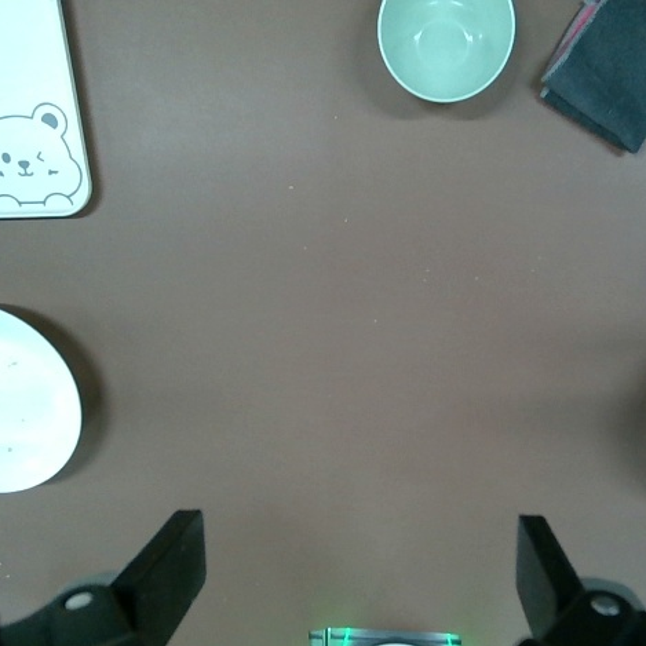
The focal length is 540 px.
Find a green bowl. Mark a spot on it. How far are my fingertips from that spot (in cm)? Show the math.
Where the fingertips would meet: pixel (365, 527), depth ~ 16.4 cm
Green bowl: pixel (446, 48), depth ~ 51.3 cm
Ahead = object depth - fingertip depth = 51.3 - 16.4 = 34.9 cm
Right of the fingertips ~ 5.6 cm
Down from the fingertips ~ -33.5 cm
Total distance = sqrt(ahead**2 + right**2 + down**2) = sqrt(34.9**2 + 5.6**2 + (-33.5)**2) = 48.7 cm
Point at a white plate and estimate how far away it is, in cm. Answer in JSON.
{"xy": [18, 405], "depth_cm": 61.5}
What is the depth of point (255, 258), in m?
0.572
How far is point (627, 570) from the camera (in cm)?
65.8
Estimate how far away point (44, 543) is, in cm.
66.7
